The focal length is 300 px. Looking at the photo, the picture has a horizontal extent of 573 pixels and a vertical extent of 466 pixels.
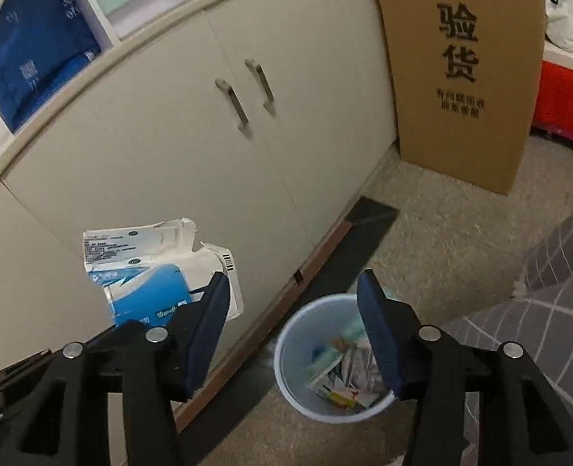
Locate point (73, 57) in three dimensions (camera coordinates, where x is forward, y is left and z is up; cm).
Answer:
(35.9, 38.9, 29.9)

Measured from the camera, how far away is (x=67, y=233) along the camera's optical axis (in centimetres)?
34.2

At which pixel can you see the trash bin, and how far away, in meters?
(331, 368), 0.652 meters

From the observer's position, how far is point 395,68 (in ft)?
2.418

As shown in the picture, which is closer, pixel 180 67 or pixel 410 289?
pixel 180 67

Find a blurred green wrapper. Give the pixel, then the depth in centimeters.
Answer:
(352, 329), 66.2 centimeters

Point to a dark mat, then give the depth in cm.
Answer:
(369, 218), 94.5 cm

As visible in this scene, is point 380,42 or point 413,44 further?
point 380,42

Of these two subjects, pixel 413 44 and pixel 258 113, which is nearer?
pixel 258 113

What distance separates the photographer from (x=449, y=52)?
577mm

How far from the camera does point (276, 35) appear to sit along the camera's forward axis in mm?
458

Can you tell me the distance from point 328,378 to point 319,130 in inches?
23.23

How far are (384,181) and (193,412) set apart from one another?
3.252 feet

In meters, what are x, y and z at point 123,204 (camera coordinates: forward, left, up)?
(0.397, 0.244, 0.038)

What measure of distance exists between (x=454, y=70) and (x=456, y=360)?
0.820 m

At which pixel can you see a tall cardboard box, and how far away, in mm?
[461,49], 547 mm

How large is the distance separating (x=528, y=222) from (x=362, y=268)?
57.9 cm

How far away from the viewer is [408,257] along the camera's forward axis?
2.716 feet

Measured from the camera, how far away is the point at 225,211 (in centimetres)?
55.8

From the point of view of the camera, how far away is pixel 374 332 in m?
0.093

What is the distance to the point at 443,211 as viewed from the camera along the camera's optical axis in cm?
86.6
